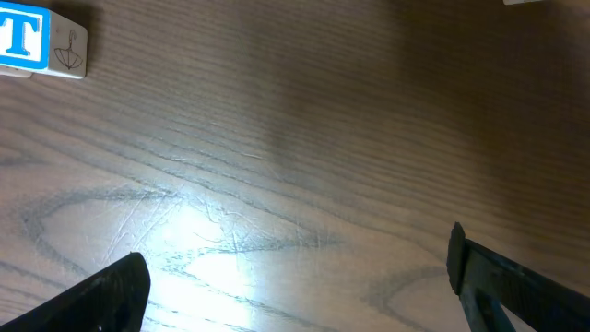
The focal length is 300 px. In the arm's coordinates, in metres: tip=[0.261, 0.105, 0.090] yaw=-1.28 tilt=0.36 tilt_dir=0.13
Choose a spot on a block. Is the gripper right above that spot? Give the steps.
Block: at (43, 41)
Spot straight below the gripper: (283, 206)
Error right in the picture ≈ -0.121 m
Error up in the picture ≈ 0.091 m
Picture right, in the arm's axes = (cos(yaw), sin(yaw)) = (cos(-1.28), sin(-1.28)) = (0.287, -0.958)
Picture up, in the arm's axes = (-sin(yaw), cos(yaw)) = (0.958, 0.287)
Move = error right × picture right + error up × picture up = -0.121 × (0.287, -0.958) + 0.091 × (0.958, 0.287) = (0.052, 0.142) m
Target = tip + move = (0.261, 0.105) + (0.052, 0.142) = (0.313, 0.247) m
Distance to move = √(0.052² + 0.142²) = 0.151 m
Lined up (within 0.02 m)? 0.151 ≥ 0.02, so no
